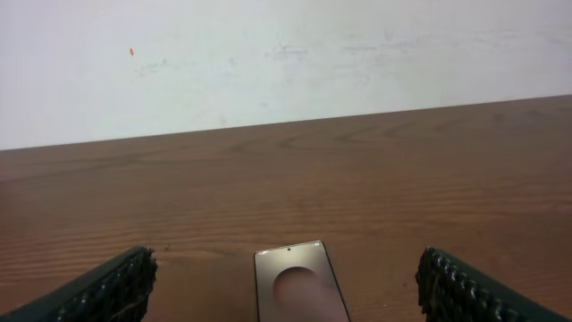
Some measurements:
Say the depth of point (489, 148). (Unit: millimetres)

485 millimetres

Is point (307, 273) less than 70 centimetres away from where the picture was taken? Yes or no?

yes

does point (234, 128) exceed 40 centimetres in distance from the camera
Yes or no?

yes

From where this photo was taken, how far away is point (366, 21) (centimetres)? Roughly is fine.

55 centimetres

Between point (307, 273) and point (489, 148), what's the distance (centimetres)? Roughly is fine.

40 centimetres

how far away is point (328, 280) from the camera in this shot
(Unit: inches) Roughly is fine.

11 inches

